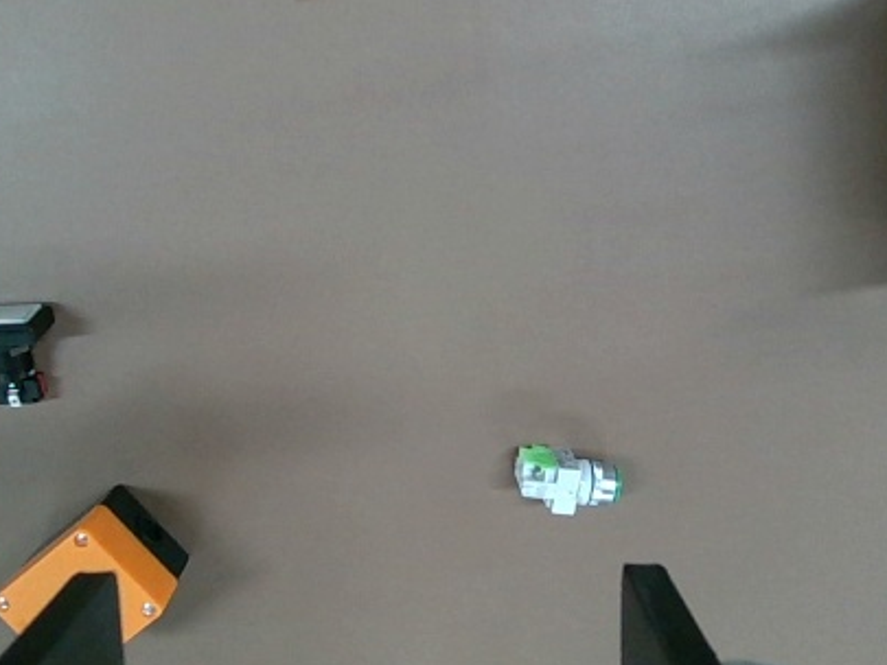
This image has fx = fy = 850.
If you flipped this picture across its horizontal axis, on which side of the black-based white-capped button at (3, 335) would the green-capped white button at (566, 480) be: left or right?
right
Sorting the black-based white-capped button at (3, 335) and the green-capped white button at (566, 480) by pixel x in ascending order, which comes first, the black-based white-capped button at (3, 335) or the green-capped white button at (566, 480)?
the black-based white-capped button
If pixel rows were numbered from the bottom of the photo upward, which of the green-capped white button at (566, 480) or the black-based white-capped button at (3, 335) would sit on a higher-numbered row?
the black-based white-capped button
